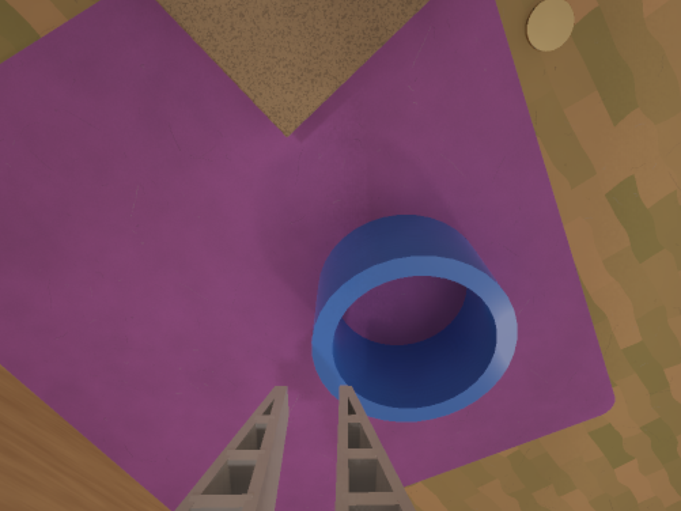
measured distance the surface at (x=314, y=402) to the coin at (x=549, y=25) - 25 cm
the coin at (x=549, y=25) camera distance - 16 cm
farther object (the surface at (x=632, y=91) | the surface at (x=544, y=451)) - the surface at (x=544, y=451)
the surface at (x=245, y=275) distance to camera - 22 cm
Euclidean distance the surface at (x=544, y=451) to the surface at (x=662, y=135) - 23 cm
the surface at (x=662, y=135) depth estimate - 18 cm
